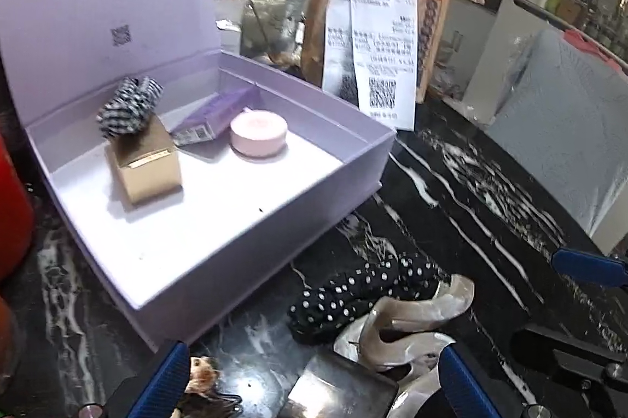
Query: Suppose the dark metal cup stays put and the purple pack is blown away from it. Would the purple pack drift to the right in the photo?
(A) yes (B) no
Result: (B)
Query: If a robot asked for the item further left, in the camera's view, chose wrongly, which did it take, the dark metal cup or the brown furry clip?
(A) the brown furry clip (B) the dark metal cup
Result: (B)
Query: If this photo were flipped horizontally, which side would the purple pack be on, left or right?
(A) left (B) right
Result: (B)
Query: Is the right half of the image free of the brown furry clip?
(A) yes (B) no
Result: (A)
